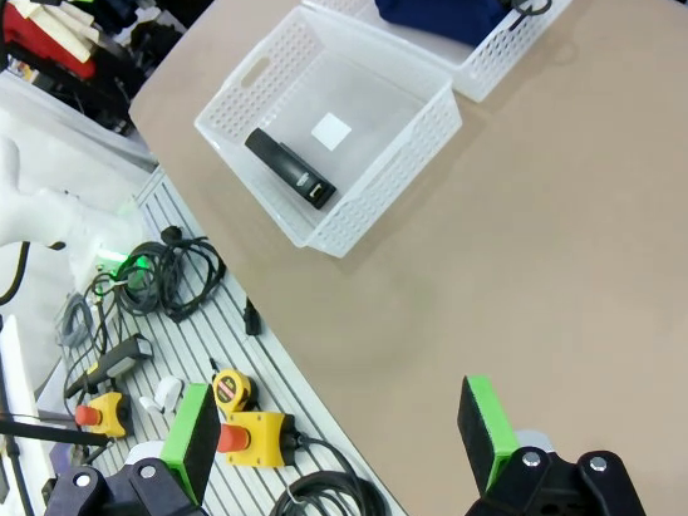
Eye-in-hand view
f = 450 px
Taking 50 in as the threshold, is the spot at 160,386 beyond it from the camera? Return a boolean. false
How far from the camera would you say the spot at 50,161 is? Around 1647 mm.
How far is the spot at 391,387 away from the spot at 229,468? Around 364 mm, point to point.
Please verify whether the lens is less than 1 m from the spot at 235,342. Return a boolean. true
